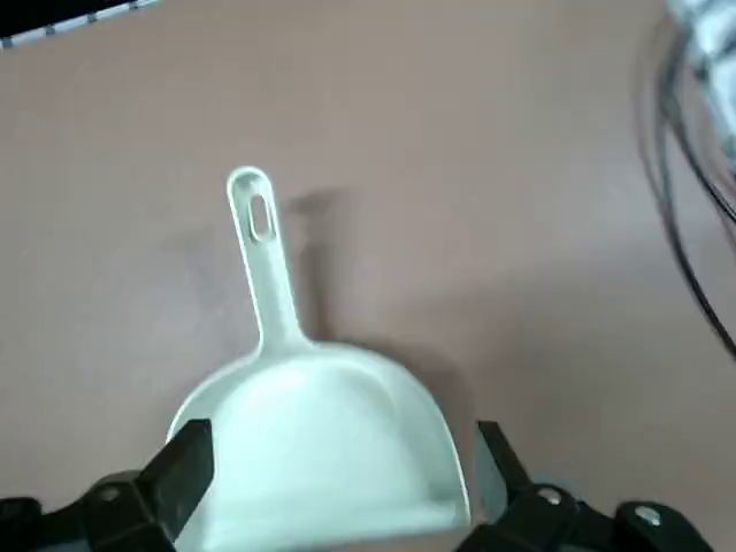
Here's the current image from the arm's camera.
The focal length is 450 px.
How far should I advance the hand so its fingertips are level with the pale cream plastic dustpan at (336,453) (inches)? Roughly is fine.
8 in
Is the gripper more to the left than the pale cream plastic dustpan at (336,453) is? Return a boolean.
false
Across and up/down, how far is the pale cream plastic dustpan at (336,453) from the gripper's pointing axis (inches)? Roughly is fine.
1 in to the left, then 5 in down
